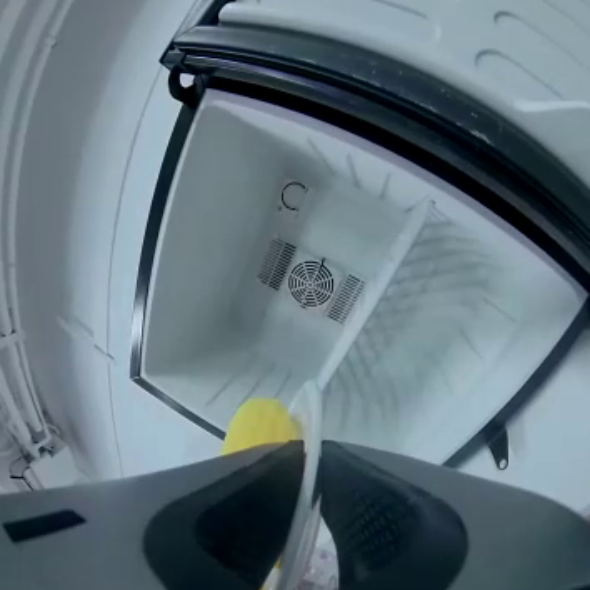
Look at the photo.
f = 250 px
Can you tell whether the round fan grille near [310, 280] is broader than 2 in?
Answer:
yes
